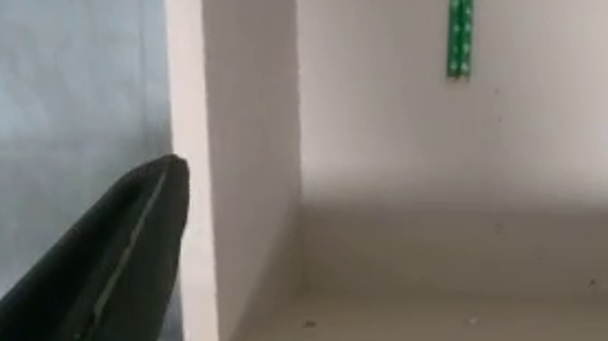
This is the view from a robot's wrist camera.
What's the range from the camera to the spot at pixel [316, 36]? It's roughly 46.0 centimeters from the lens.
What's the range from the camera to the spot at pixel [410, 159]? It's roughly 45.0 centimeters from the lens.
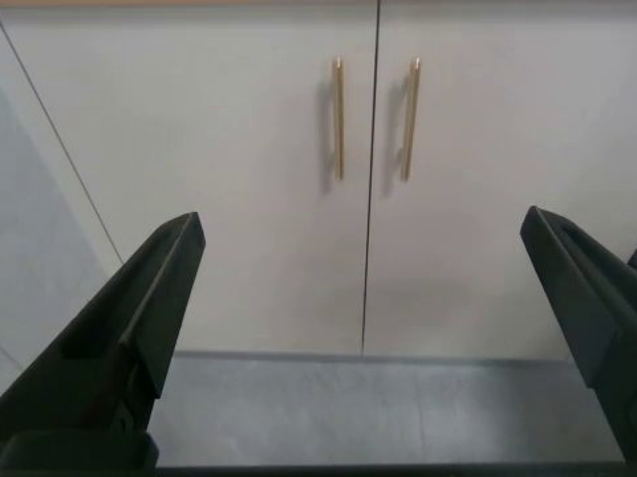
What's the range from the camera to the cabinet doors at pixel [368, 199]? It's roughly 58.3 centimeters from the lens.
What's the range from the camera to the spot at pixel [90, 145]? It's roughly 55.2 centimeters from the lens.
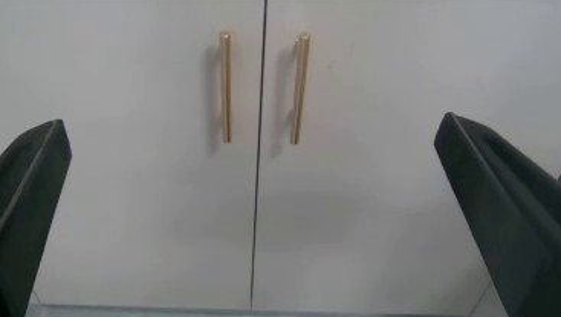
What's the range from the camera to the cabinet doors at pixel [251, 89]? It's roughly 56.2 centimeters from the lens.
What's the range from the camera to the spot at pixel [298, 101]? It's roughly 54.7 centimeters from the lens.
